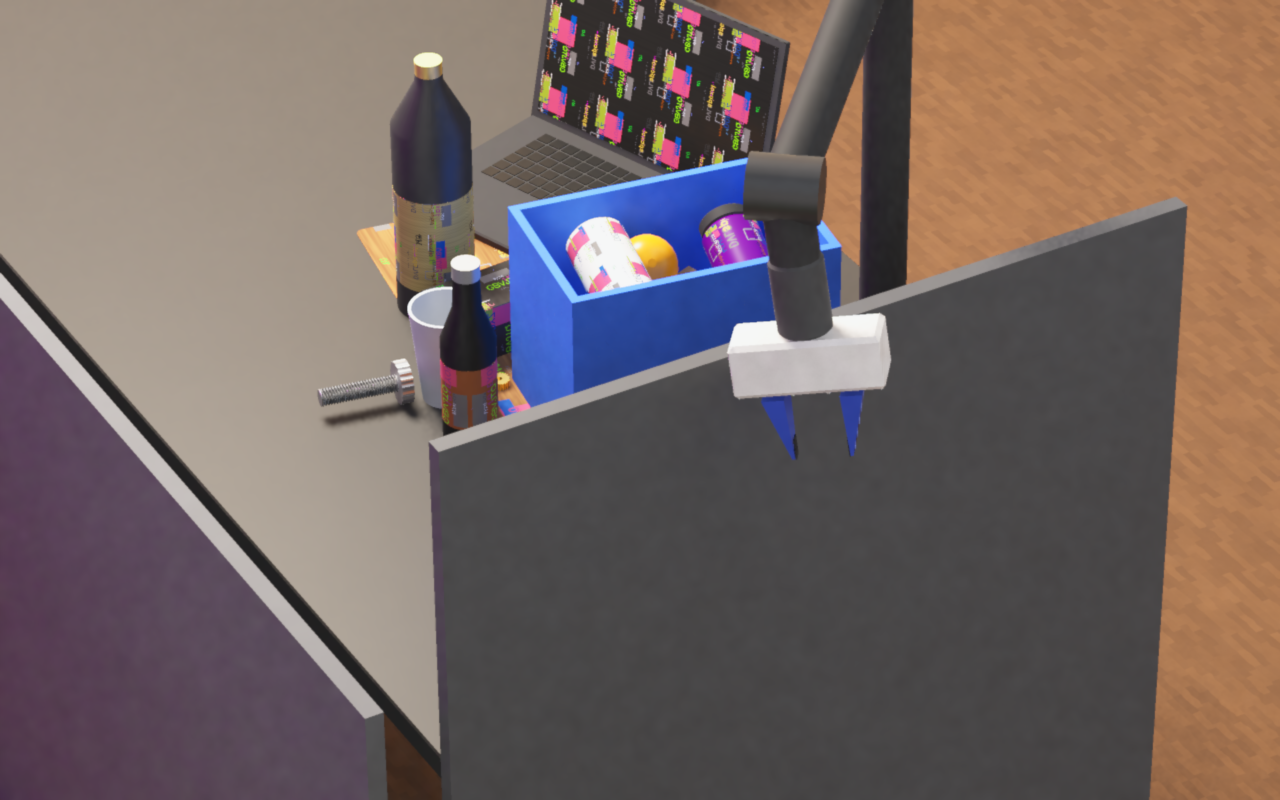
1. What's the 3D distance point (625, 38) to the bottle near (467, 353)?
66 cm
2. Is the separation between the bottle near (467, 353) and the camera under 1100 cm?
yes
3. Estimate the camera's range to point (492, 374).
525 cm
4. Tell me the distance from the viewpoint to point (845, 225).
695 cm
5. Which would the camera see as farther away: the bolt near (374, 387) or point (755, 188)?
the bolt near (374, 387)
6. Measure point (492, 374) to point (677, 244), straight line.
28 cm
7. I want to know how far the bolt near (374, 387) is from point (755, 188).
88 cm
